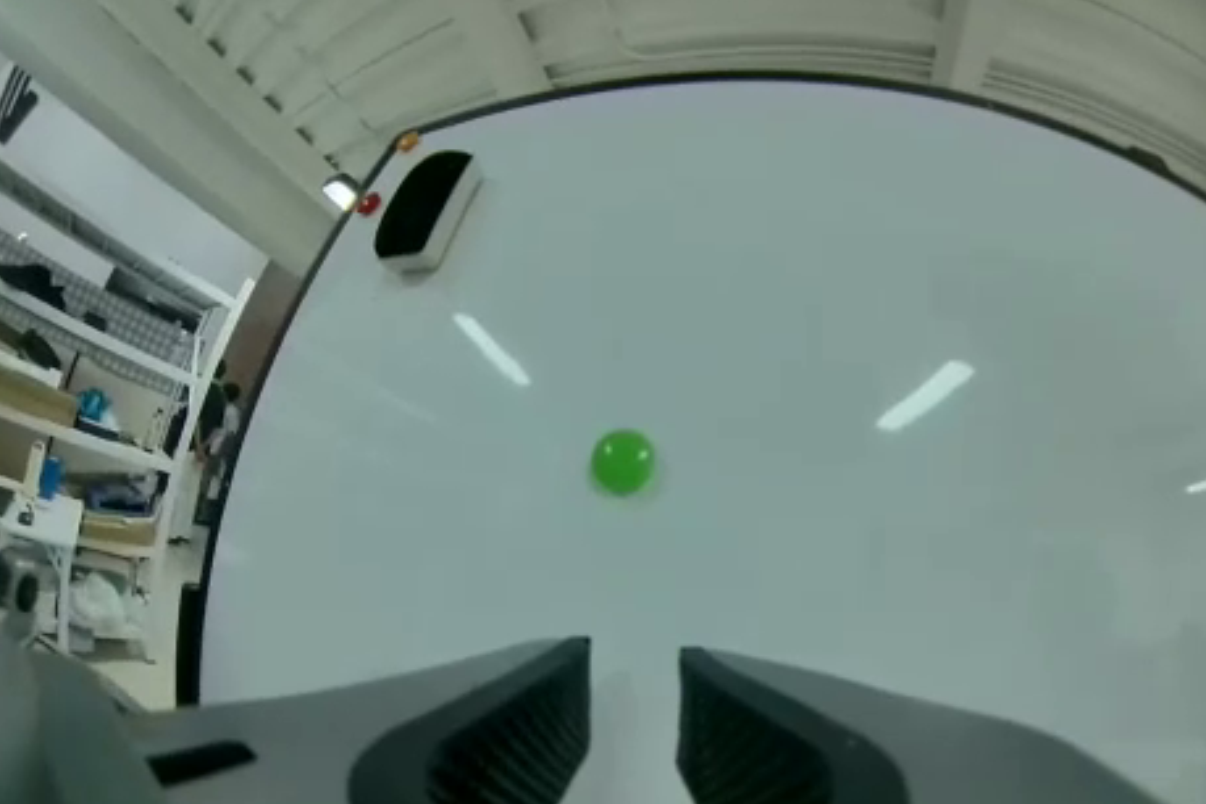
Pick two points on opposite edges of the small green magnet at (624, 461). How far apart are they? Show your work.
Real size ≈ 3.3 cm
Endpoints: (624, 429), (624, 495)
Size in the image = 495 − 429 = 66 px
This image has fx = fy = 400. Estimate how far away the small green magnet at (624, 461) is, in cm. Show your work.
Distance from the camera = focal length × real size ÷ size in the image = 400 × 3.3 ÷ 66 = 20.0 cm
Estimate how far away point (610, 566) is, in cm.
18.7
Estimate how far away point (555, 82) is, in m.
1.329
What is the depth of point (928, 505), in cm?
16.0
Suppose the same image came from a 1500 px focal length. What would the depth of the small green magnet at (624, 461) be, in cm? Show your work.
Distance from the camera = focal length × real size ÷ size in the image = 1500 × 3.3 ÷ 66 = 75.0 cm
